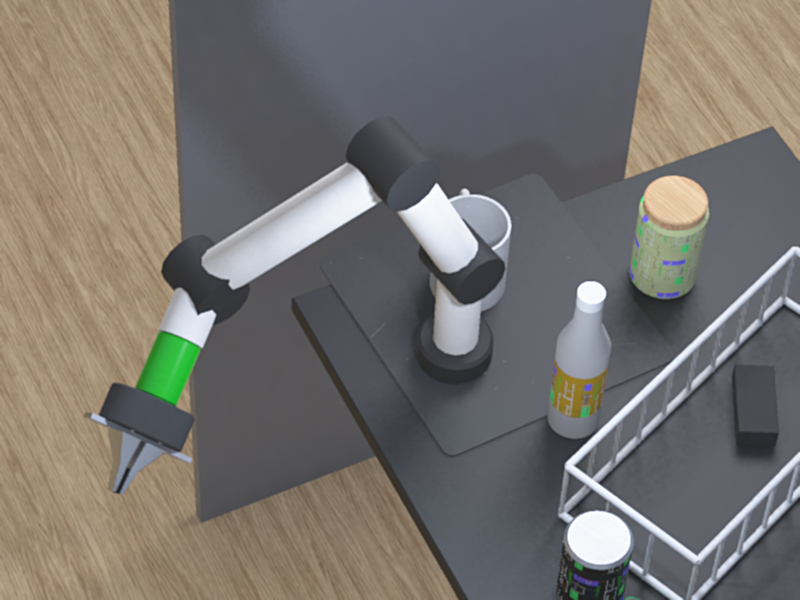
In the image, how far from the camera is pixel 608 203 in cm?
317.5

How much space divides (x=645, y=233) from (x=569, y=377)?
238 millimetres

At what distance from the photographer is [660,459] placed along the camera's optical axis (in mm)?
2942

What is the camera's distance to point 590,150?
12.108ft

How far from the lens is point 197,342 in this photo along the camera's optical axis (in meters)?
2.78

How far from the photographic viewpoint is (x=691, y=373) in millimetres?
2965

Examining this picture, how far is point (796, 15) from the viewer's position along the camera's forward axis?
466.9 centimetres

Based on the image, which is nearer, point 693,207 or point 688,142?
point 693,207

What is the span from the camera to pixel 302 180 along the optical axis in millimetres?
3439

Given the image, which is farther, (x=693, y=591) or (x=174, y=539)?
(x=174, y=539)

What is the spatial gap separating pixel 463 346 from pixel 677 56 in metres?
1.75

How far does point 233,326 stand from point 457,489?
787 millimetres

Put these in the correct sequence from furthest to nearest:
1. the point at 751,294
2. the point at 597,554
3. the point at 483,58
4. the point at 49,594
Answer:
1. the point at 49,594
2. the point at 483,58
3. the point at 751,294
4. the point at 597,554

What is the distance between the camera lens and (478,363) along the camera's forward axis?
297.5cm

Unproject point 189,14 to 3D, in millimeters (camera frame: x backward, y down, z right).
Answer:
(-3099, -342, -252)

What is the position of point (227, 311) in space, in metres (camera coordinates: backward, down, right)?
(-2.804, 0.012, -0.187)

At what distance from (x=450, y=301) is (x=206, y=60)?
498 mm
